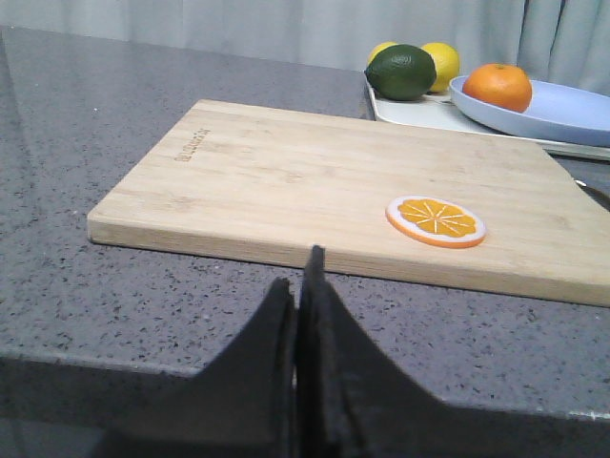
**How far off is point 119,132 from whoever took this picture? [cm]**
40.4

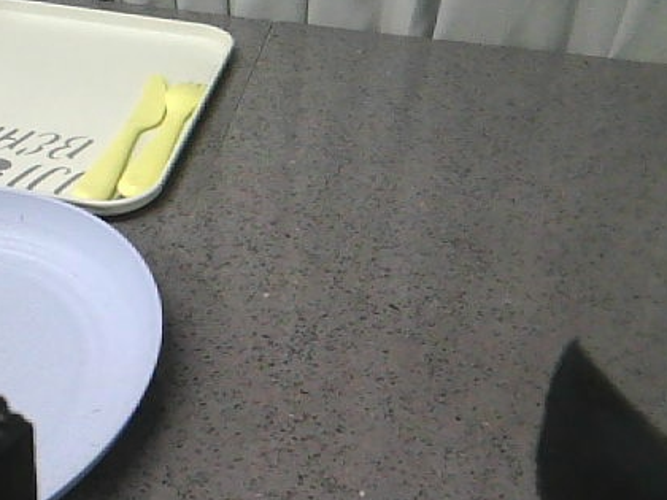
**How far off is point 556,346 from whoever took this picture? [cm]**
40.8

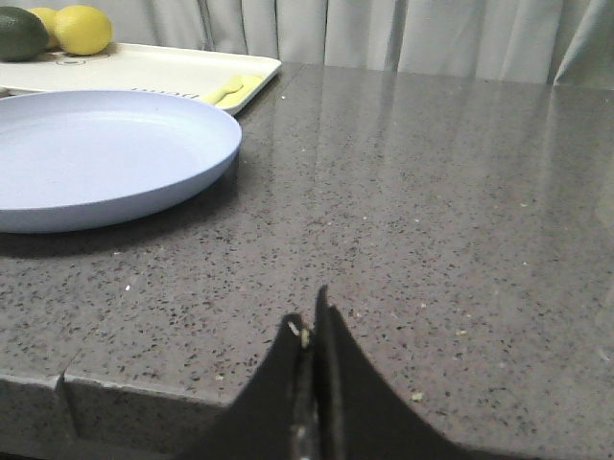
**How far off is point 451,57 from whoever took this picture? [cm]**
70.5

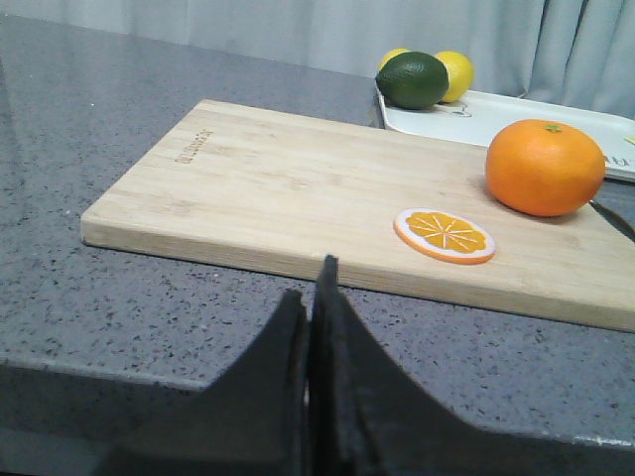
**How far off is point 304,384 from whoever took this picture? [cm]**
9.8

